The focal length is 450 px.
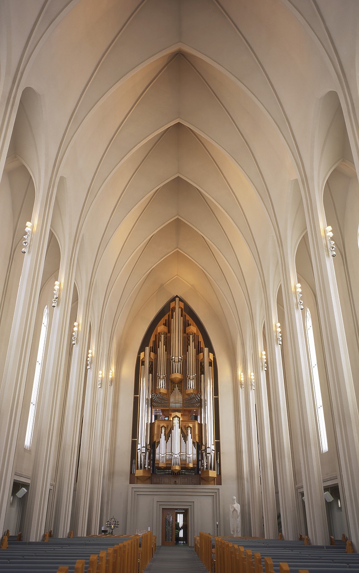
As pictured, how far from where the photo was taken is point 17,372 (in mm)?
9781

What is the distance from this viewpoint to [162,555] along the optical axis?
15211 mm

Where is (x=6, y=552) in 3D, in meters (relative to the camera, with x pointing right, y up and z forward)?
(-2.53, -3.89, 6.59)

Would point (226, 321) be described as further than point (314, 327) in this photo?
Yes

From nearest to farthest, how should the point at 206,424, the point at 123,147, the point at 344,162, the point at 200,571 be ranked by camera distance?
the point at 200,571 < the point at 344,162 < the point at 123,147 < the point at 206,424

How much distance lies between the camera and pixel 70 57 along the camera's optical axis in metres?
11.7

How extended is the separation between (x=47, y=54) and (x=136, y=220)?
10.1m

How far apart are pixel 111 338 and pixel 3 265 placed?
28.0ft

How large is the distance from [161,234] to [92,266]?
660cm

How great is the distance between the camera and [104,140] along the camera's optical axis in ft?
49.1

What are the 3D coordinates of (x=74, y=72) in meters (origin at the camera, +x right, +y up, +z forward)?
(-2.83, 5.73, 12.09)

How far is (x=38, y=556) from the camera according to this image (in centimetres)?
591

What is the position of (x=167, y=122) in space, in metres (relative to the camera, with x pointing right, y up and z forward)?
(-0.45, 5.96, 16.36)

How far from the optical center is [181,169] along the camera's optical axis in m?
18.9

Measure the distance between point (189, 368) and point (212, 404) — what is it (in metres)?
2.22

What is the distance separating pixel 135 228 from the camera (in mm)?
20953

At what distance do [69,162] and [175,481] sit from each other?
53.3 ft

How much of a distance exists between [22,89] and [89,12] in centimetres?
387

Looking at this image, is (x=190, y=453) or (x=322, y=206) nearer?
(x=322, y=206)

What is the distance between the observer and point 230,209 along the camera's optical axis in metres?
18.3

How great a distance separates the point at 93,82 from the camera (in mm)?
13023

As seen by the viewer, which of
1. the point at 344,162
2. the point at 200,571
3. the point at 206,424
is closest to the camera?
the point at 200,571

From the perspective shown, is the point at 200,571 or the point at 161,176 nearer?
the point at 200,571
